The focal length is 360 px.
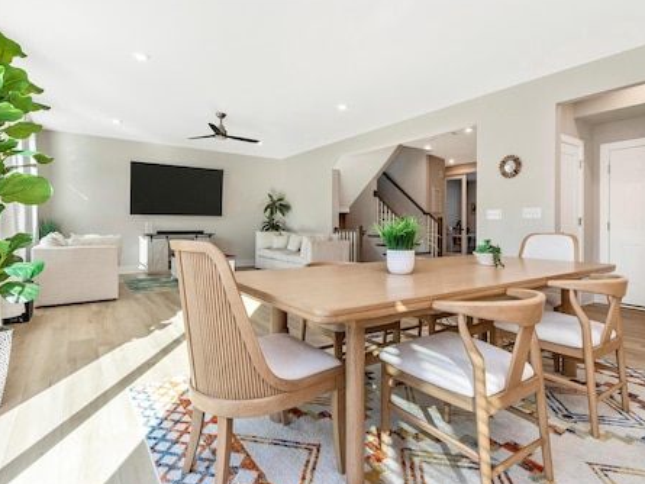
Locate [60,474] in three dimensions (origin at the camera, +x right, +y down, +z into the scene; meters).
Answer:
(-1.02, 0.90, 1.50)

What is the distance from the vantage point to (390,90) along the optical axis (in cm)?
431

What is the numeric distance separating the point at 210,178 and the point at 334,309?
7.53 metres

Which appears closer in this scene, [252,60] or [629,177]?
[252,60]

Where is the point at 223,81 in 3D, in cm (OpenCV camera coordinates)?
(-114, -188, 417)

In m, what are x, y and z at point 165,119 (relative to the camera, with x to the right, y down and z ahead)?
(-2.51, -1.99, 5.82)

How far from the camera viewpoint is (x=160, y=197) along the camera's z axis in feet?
24.6

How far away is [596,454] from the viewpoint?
1.57m

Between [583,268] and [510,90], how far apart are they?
272 cm

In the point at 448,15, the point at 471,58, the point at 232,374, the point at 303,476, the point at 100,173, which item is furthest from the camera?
the point at 100,173

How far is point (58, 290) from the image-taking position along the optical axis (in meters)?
4.36

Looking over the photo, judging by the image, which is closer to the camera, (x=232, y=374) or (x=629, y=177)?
(x=232, y=374)

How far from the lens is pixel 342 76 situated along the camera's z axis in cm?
393

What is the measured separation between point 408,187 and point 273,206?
3.37 m

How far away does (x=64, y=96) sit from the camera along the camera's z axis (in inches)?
190

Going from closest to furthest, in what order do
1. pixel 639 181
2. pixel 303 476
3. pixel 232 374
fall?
pixel 232 374, pixel 303 476, pixel 639 181

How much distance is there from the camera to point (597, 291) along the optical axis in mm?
1652

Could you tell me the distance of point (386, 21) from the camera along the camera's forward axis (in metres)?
2.80

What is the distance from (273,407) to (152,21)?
10.2 ft

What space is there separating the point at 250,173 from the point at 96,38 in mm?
5362

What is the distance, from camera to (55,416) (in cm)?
194

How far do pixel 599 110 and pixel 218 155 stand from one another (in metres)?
6.94

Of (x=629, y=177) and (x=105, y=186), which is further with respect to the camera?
(x=105, y=186)
